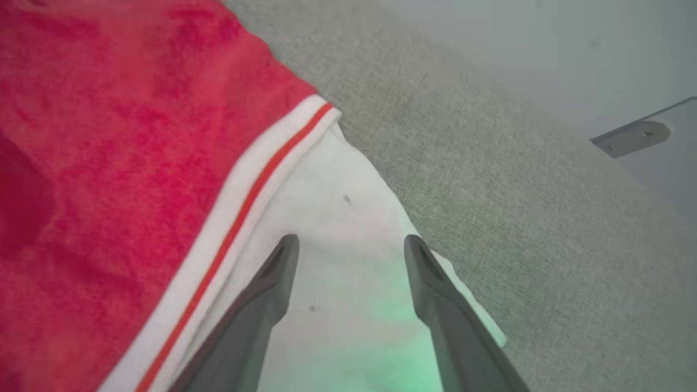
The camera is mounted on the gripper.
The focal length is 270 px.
### Depth estimate for point (646, 127), please.
(A) 112.6 cm (B) 56.3 cm (C) 28.1 cm (D) 225.3 cm
C

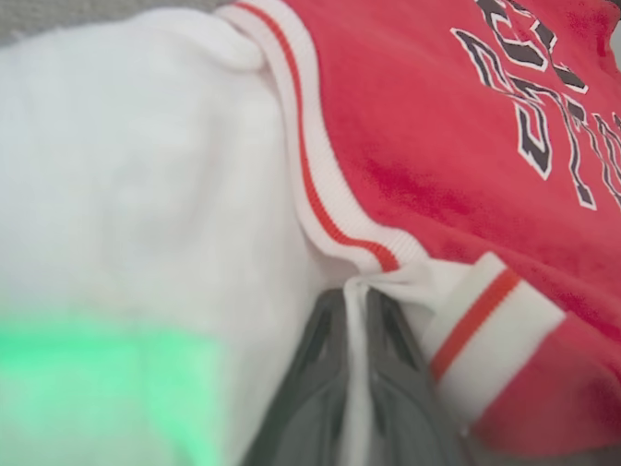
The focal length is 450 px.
### Depth estimate for point (401, 195), please.
(A) 5.2 cm (B) 10.6 cm
B

